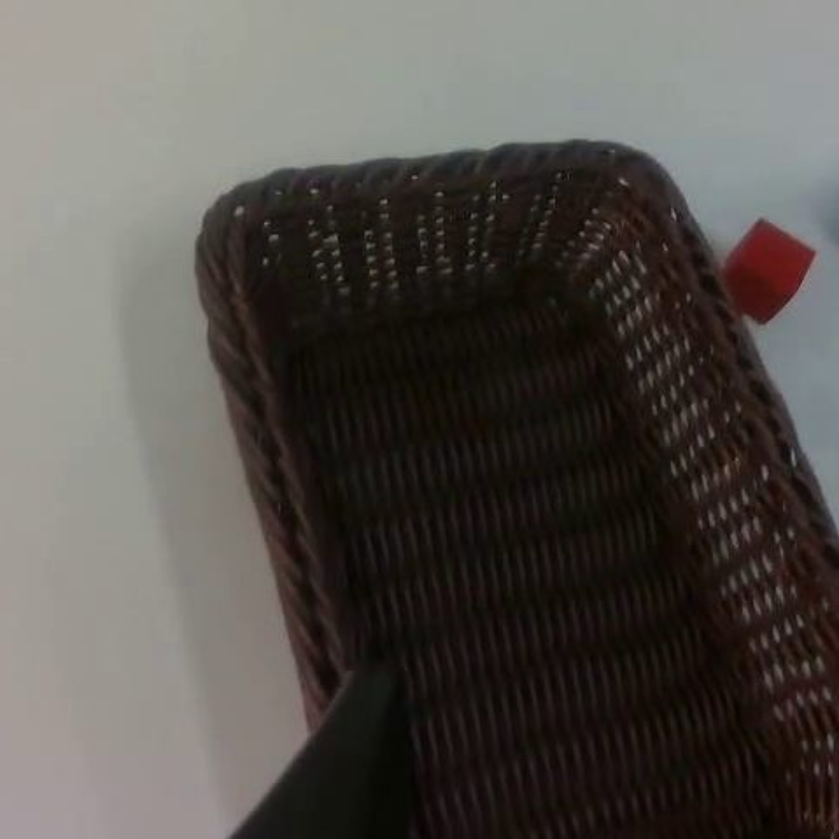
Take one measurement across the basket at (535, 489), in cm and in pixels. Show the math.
Real size ≈ 19.1 cm
Edges: (279, 593), (802, 455)
Apparent size = √((802 - 279)² + (593 - 455)²) = 541 px
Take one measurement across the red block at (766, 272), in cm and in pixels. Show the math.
Real size ≈ 3.3 cm
Edges: (732, 250), (795, 292)
Apparent size = √((795 - 732)² + (292 - 250)²) = 76 px
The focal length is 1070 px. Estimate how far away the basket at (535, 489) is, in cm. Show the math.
Distance = focal length · real size / apparent size = 1070 · 19.1 / 541 = 37.8 cm
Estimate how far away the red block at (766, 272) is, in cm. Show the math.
Distance = focal length · real size / apparent size = 1070 · 3.3 / 76 = 46.5 cm
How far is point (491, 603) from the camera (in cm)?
39.7
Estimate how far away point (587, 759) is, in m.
0.380
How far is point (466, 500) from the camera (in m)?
0.411
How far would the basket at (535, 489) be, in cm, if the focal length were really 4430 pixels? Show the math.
Distance = focal length · real size / apparent size = 4430 · 19.1 / 541 = 156.4 cm
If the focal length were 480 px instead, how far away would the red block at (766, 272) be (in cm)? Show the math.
Distance = focal length · real size / apparent size = 480 · 3.3 / 76 = 20.8 cm
